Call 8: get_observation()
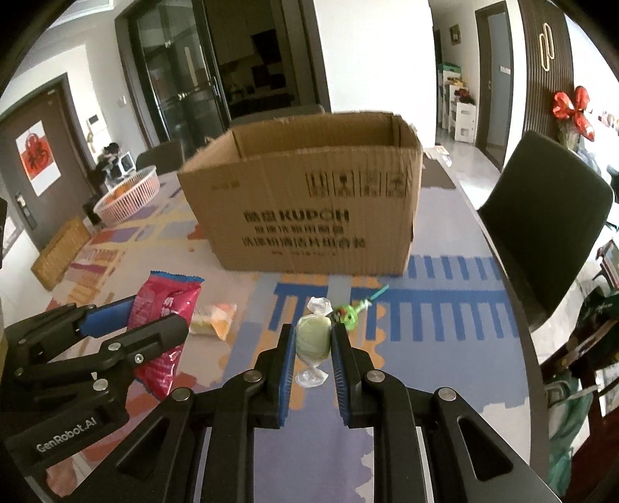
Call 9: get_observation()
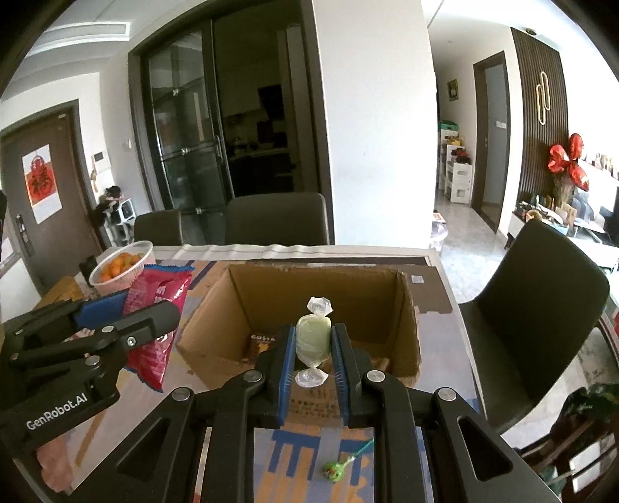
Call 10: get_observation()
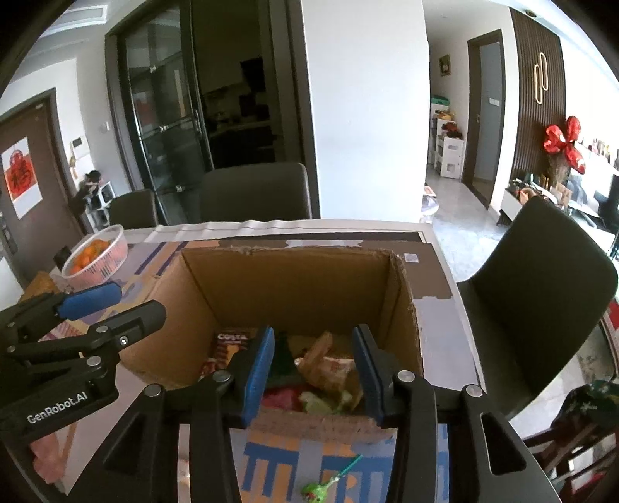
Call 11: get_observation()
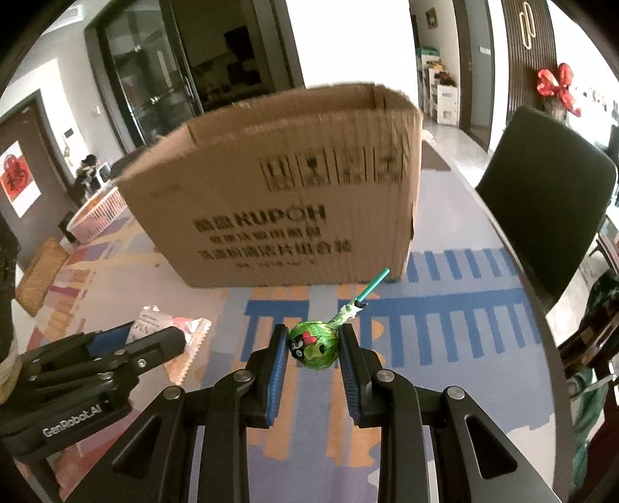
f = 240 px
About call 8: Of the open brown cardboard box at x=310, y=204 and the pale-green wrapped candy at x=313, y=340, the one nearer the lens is the pale-green wrapped candy.
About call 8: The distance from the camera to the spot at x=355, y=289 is 26 cm.
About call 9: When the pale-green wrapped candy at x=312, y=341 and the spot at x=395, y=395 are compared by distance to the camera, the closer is the spot at x=395, y=395.
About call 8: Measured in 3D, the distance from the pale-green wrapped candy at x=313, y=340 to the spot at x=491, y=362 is 19 cm.
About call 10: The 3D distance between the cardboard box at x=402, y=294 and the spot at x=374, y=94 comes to 114 cm.
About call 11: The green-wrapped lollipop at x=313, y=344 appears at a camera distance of 10 cm.
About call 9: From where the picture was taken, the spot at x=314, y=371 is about 11 cm away.
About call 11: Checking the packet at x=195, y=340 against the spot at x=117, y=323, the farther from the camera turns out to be the spot at x=117, y=323.
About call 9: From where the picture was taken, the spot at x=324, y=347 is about 11 cm away.
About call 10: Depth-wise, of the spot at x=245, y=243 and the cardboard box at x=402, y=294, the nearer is the cardboard box at x=402, y=294.
